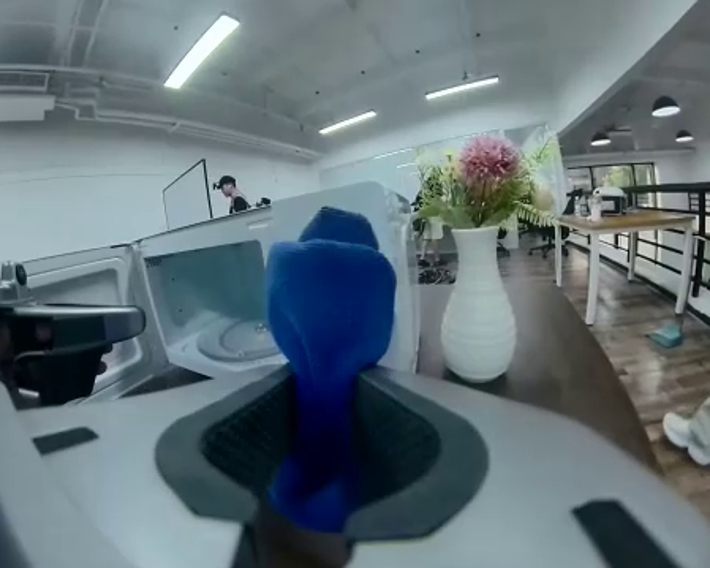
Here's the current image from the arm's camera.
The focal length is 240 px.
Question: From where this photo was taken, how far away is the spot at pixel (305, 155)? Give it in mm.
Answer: around 5155mm

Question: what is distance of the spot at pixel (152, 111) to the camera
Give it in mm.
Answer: around 2011mm

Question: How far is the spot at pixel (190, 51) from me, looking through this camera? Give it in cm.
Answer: around 125.9cm

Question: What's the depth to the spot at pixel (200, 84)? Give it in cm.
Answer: around 238.3cm

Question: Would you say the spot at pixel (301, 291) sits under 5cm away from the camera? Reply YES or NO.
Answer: NO

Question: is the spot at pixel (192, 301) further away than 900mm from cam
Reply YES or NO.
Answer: NO

